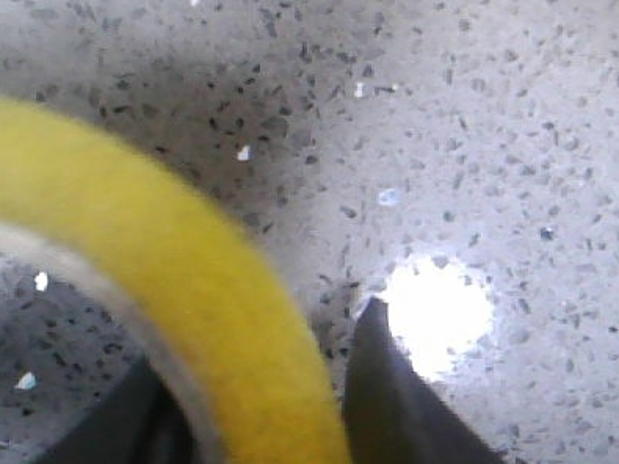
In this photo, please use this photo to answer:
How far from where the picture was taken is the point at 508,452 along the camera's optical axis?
0.459 feet

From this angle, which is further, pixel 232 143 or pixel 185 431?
pixel 232 143

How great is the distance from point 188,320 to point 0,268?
6.1cm

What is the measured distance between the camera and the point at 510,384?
0.141m

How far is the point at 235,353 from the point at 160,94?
0.063 metres

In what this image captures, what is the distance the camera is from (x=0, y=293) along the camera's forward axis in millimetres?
138

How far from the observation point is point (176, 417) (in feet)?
0.325

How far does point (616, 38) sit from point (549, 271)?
0.044 meters

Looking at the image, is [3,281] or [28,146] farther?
[3,281]

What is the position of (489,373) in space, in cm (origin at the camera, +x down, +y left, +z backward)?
(2.6, -3.3, -14.1)

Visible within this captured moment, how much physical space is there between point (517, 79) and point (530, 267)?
0.034 metres

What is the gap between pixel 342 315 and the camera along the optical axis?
14.0 cm

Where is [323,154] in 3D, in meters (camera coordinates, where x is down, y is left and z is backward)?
(-0.014, -0.003, -0.140)

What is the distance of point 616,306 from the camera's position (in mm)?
142

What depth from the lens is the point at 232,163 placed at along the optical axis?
0.140 m

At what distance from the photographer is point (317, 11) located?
0.463 ft

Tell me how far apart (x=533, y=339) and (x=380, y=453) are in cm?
5.4

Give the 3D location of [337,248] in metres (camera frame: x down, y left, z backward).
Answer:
(0.003, -0.005, -0.140)

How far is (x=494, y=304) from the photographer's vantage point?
141mm

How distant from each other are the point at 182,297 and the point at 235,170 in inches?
2.02

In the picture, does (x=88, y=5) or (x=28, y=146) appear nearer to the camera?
(x=28, y=146)
